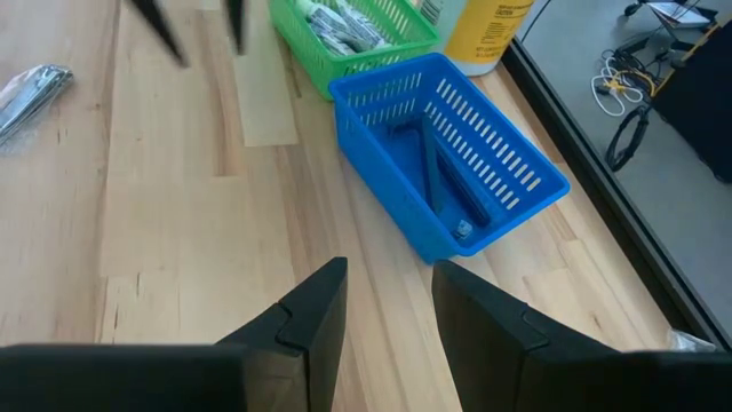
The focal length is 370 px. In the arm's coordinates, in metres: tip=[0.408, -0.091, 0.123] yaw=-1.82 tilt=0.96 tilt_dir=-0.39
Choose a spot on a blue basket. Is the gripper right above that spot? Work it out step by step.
Blue basket: pixel (418, 87)
Spot straight below the gripper: (336, 361)
Offset right in the image ≈ 0.056 m
Offset up in the image ≈ 0.213 m
Image right, in the arm's axes = (cos(yaw), sin(yaw)) = (cos(-1.82), sin(-1.82)) = (-0.247, -0.969)
Image up, in the arm's axes = (-sin(yaw), cos(yaw)) = (0.969, -0.247)
Move = offset right × image right + offset up × image up = 0.056 × (-0.247, -0.969) + 0.213 × (0.969, -0.247) = (0.193, -0.107) m
New position = tip + move = (0.408, -0.091) + (0.193, -0.107) = (0.601, -0.198) m
Distance to move = √(0.193² + (-0.107)²) = 0.221 m
Lined up (within 0.02 m)? 0.221 ≥ 0.02, so no
